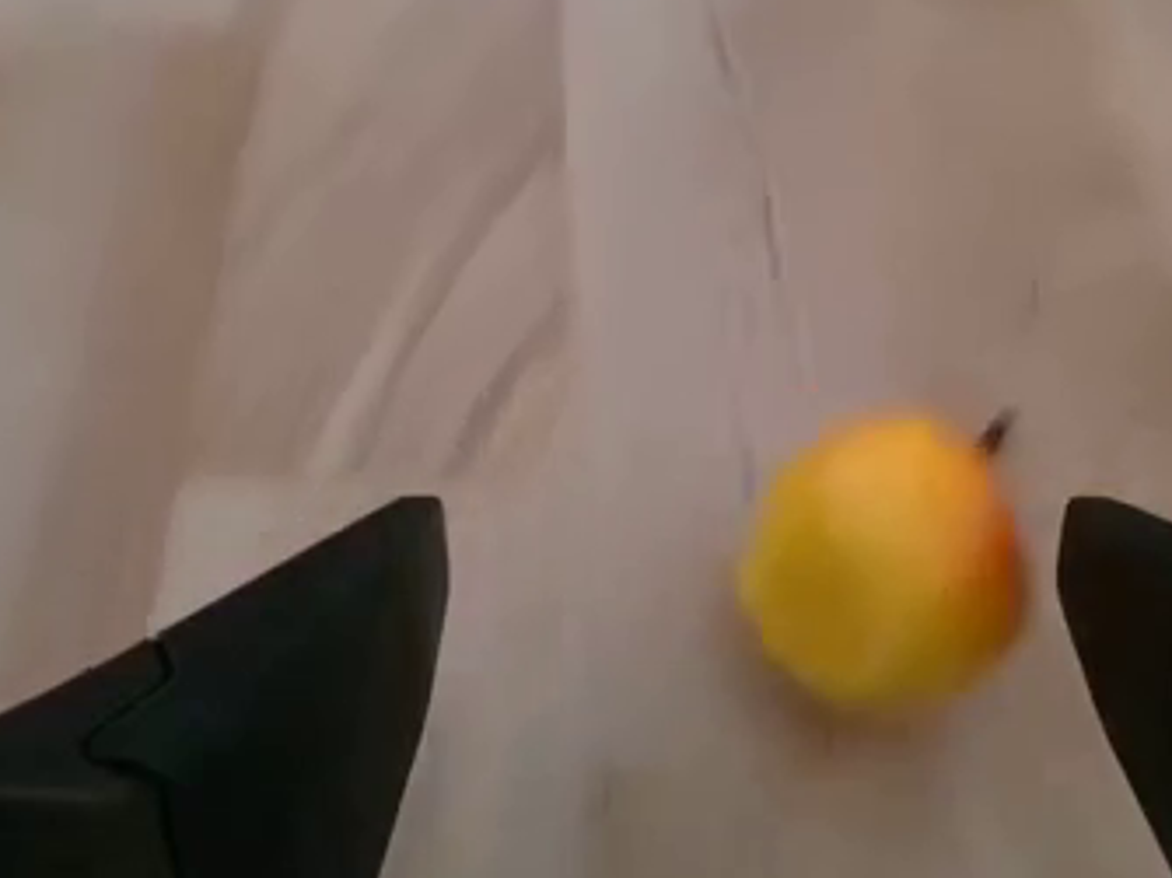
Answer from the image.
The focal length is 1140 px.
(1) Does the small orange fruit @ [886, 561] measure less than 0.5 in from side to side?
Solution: no
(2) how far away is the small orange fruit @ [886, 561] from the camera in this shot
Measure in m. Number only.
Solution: 0.111
